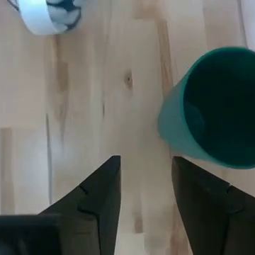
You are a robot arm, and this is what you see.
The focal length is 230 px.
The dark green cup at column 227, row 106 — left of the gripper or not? no
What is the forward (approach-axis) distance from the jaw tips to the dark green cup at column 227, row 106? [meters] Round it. 0.10 m
